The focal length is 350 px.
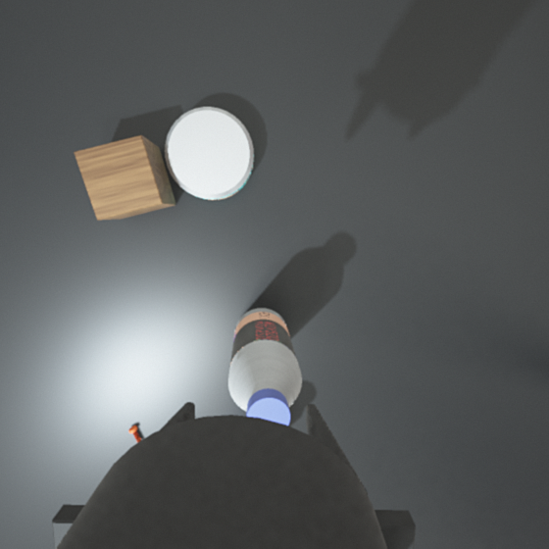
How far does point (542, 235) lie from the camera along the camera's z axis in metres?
0.405

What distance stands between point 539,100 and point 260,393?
1.401 feet

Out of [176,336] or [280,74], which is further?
[176,336]

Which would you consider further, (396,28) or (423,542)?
(423,542)

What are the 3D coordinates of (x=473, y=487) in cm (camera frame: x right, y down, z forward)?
(26.4, 28.4, 46.1)

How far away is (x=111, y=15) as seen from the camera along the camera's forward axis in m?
0.335

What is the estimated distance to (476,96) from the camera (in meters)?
0.372

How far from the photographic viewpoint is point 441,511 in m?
0.464

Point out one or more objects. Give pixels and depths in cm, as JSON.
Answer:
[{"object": "bottle", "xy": [264, 367], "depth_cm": 26.7}, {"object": "can", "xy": [209, 153], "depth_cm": 33.1}, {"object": "bolt", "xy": [134, 432], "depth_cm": 40.7}, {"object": "block", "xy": [125, 178], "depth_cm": 30.6}]

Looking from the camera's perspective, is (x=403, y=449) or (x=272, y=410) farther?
(x=403, y=449)

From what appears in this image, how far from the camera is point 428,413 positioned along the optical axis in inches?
17.18

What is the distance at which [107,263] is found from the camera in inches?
14.83

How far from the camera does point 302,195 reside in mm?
378

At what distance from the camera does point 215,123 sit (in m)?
0.326

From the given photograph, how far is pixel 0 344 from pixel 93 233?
0.165 m

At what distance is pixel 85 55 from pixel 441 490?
65.7 cm

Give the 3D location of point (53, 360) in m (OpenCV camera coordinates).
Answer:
(-0.250, 0.097, 0.392)

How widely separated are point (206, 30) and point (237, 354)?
0.316m
